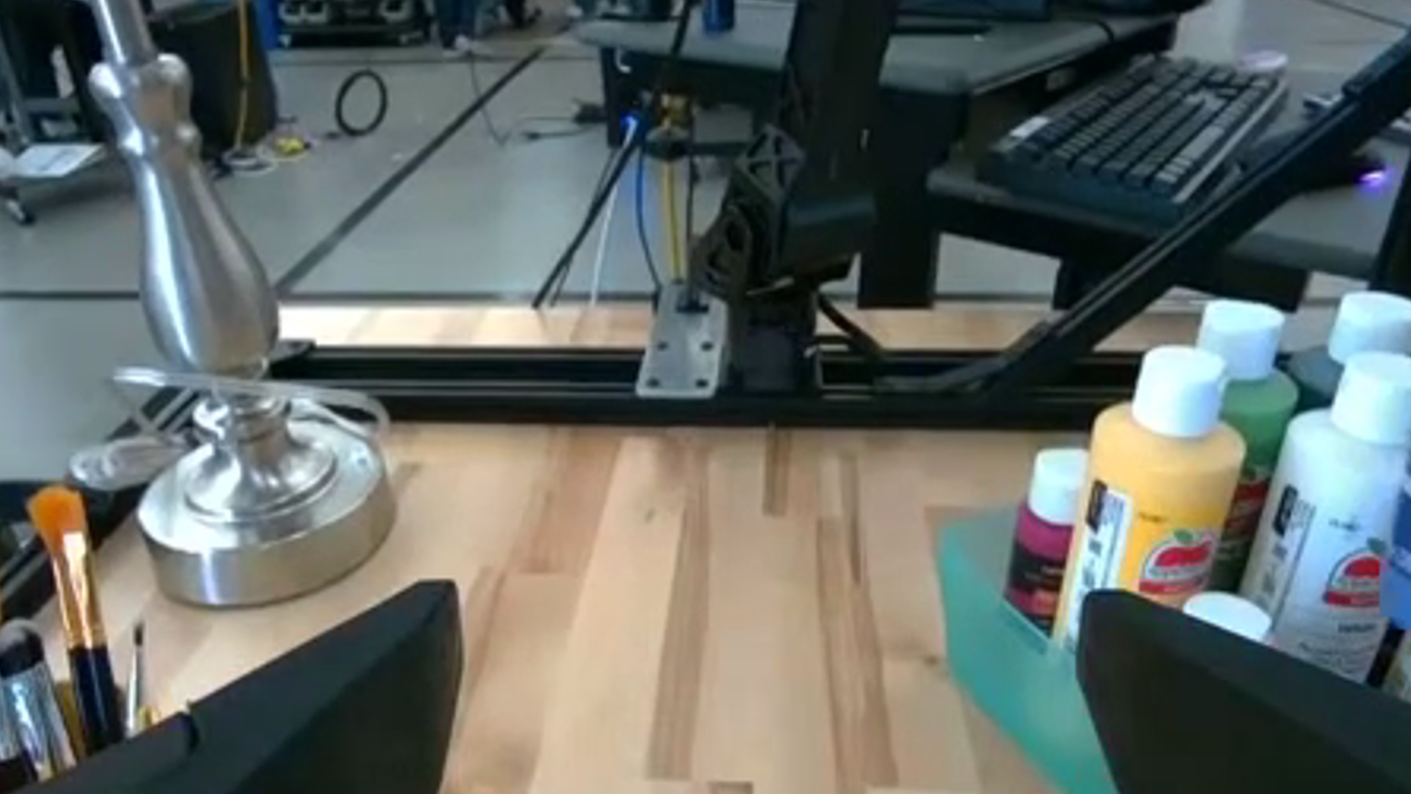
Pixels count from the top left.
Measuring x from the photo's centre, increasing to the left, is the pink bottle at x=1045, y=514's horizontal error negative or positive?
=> Negative
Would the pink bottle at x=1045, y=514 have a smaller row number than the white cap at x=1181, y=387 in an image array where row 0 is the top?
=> No
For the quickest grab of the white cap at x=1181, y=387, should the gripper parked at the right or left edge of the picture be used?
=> Right
